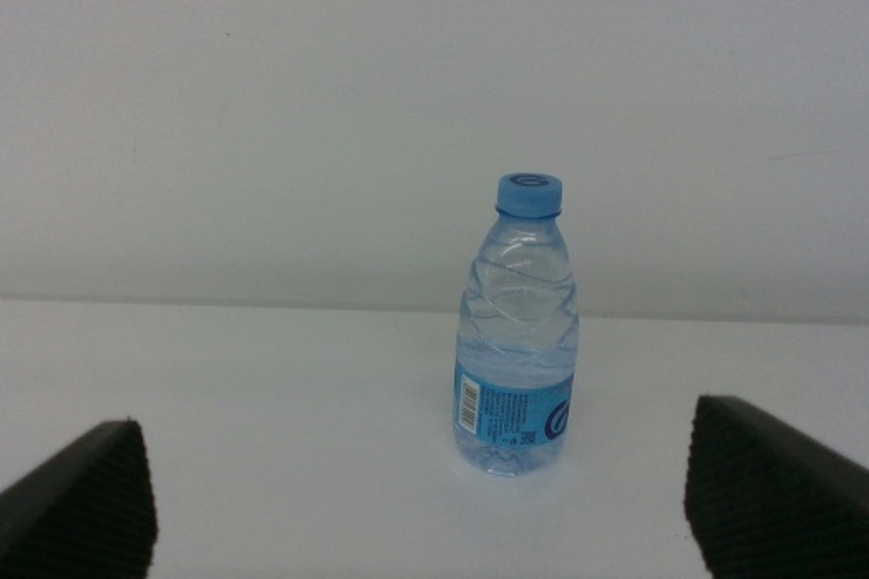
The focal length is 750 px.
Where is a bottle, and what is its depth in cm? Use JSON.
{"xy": [523, 334], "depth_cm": 36.9}
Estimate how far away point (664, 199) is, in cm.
62.2
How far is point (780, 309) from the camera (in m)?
0.661
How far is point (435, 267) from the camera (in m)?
0.656
